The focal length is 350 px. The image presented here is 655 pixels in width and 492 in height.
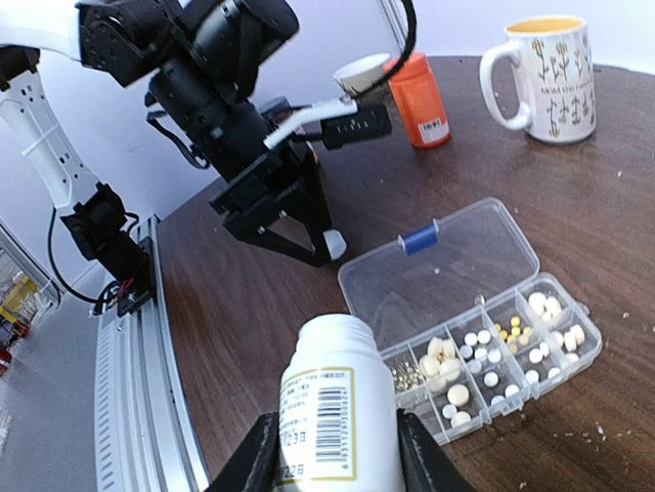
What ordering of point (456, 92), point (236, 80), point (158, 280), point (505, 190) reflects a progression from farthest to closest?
1. point (456, 92)
2. point (158, 280)
3. point (505, 190)
4. point (236, 80)

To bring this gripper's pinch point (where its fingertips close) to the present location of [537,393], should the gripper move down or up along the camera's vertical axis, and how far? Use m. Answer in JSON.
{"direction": "down", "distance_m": 0.025}

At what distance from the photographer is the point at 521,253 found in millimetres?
231

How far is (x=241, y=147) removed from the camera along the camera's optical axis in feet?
0.807

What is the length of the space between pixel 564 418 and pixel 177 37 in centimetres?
33.7

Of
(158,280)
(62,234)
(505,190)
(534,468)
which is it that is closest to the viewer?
(534,468)

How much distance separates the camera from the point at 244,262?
37.7cm

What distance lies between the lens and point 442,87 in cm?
52.4

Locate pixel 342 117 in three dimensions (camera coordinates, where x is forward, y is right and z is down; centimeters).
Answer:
(24.3, 0.7, -9.3)

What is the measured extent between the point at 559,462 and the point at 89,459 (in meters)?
0.388

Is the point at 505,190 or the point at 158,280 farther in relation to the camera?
the point at 158,280

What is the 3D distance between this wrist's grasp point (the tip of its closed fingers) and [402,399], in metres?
0.108

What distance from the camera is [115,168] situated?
23.23 inches

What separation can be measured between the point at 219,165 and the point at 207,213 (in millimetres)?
302

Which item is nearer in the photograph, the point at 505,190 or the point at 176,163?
the point at 505,190

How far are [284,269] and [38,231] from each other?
0.593 meters

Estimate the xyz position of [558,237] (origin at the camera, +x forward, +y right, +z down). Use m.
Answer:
(0.225, 0.171, -0.005)

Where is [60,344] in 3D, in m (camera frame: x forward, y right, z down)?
(0.438, -0.455, 0.168)

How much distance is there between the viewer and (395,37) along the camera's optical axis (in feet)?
2.529

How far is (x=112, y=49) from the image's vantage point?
0.189 metres

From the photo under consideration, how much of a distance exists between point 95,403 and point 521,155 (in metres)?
0.534

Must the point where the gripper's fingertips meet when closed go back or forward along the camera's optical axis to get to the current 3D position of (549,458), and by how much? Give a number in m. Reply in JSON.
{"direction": "forward", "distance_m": 0.037}

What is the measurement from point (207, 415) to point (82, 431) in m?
0.193

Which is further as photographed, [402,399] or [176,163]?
[176,163]

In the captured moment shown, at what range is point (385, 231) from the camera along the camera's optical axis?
12.48 inches

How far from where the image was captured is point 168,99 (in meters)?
0.226

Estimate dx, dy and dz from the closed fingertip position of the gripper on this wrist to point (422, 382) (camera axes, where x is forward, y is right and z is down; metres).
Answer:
(0.096, 0.051, 0.027)
